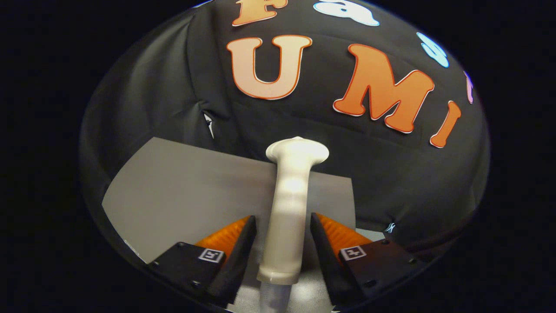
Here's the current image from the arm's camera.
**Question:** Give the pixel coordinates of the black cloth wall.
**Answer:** [391, 182]

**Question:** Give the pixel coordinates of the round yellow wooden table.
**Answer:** I don't see any round yellow wooden table in this image.

